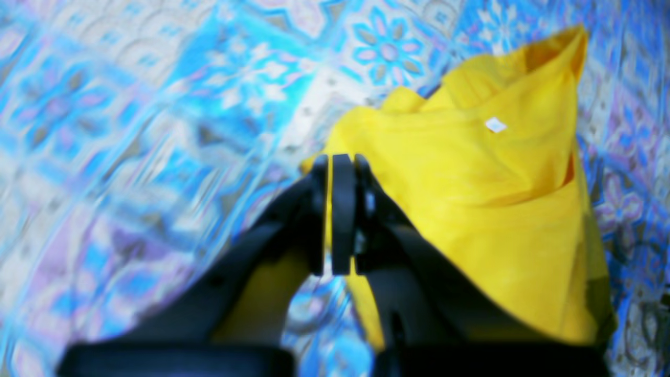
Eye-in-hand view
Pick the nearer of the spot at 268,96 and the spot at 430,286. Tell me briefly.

Looks like the spot at 430,286.

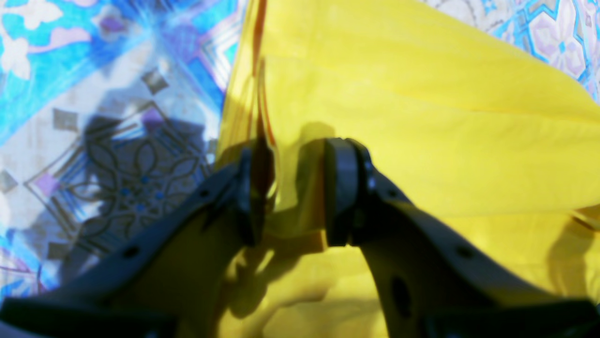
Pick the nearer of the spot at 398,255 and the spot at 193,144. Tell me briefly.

Looks like the spot at 398,255.

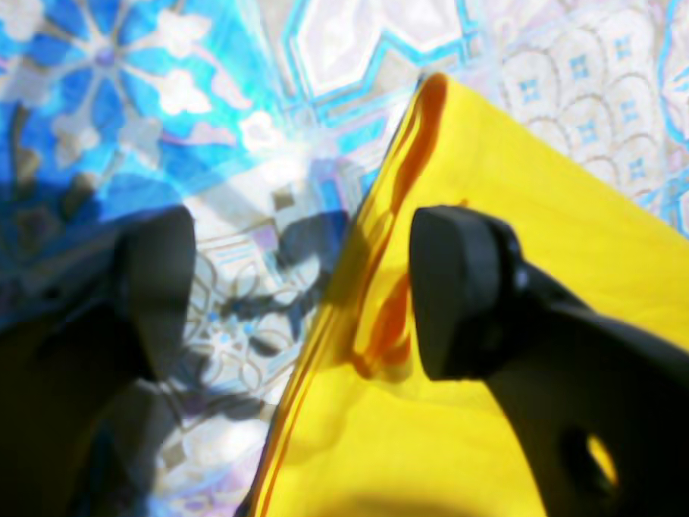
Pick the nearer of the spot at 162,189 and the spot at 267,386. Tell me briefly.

Looks like the spot at 162,189.

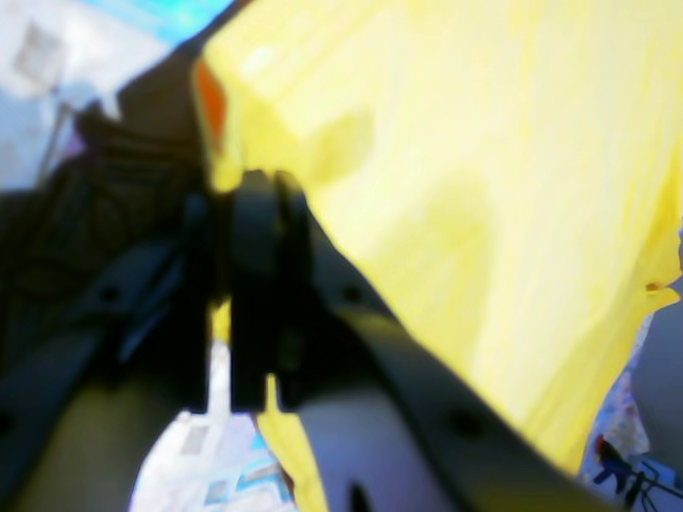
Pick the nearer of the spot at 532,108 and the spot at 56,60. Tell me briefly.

Looks like the spot at 56,60.

